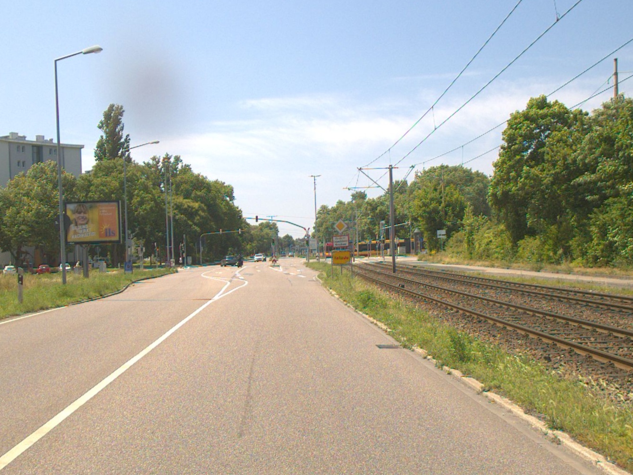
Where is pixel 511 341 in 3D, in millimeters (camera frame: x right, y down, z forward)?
(3360, 1712, 13248)

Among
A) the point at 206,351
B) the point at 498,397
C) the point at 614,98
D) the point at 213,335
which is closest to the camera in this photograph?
the point at 498,397

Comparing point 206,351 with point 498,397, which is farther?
point 206,351

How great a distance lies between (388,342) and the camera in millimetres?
13951

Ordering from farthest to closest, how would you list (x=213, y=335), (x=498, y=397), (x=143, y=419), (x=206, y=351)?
(x=213, y=335) > (x=206, y=351) > (x=498, y=397) > (x=143, y=419)

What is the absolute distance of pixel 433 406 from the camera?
26.5 ft

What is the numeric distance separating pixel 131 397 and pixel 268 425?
1.96m

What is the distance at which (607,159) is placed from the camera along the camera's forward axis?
44893 millimetres

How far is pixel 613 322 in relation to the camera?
625 inches

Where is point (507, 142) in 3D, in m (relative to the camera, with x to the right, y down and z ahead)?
(13.65, -6.46, 55.30)

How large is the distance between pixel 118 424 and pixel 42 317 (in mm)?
13940

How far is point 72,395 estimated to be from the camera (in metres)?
8.40

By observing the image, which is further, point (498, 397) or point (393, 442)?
point (498, 397)

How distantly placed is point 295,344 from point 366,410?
5755 mm

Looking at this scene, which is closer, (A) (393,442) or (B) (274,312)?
(A) (393,442)

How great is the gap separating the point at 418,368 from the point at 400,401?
2.46 m

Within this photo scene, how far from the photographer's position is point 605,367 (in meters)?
10.3

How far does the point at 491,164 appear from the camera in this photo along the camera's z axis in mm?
56140

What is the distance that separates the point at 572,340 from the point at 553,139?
131 feet

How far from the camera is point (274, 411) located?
298 inches

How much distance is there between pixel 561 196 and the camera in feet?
169

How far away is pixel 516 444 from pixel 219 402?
318cm

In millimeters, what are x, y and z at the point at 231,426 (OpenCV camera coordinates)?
(-775, 1637, 6892)
